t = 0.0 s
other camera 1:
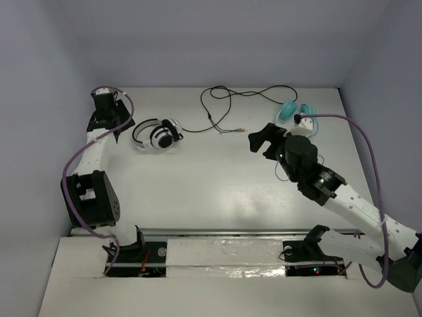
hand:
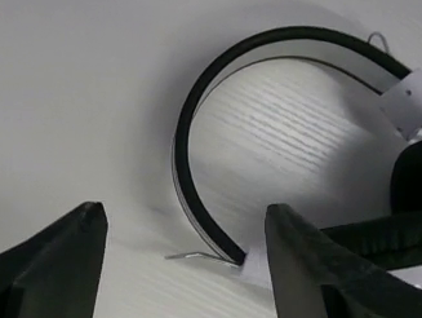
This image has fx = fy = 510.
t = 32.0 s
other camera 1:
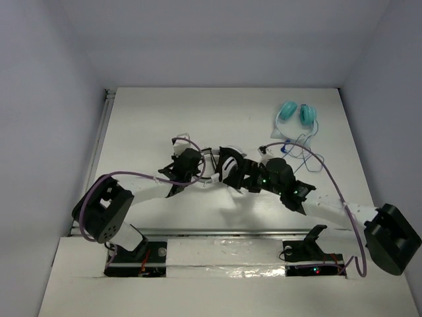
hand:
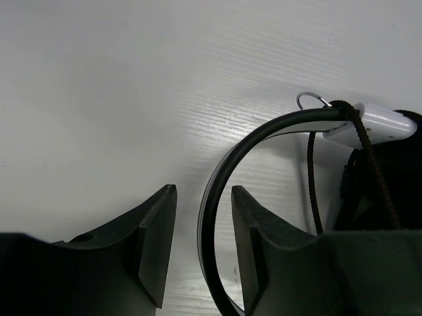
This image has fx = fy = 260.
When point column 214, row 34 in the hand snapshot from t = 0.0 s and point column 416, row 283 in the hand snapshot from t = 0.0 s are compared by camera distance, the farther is point column 214, row 34 in the hand snapshot from t = 0.0 s.
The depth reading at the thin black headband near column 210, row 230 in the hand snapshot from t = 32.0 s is 13.1 centimetres.
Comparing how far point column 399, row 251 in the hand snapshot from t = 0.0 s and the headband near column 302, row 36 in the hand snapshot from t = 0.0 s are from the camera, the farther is the headband near column 302, row 36 in the hand snapshot from t = 0.0 s.
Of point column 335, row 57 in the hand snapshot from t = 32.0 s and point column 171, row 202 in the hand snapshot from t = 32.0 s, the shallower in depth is point column 171, row 202 in the hand snapshot from t = 32.0 s.
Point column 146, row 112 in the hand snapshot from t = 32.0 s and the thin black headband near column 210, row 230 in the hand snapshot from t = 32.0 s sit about 10.1 centimetres from each other.
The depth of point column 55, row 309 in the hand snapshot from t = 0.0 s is 10.7 centimetres.
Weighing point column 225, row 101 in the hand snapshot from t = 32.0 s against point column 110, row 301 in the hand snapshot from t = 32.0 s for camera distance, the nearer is point column 110, row 301 in the hand snapshot from t = 32.0 s.
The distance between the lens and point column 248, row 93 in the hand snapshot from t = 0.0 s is 30.8 centimetres.
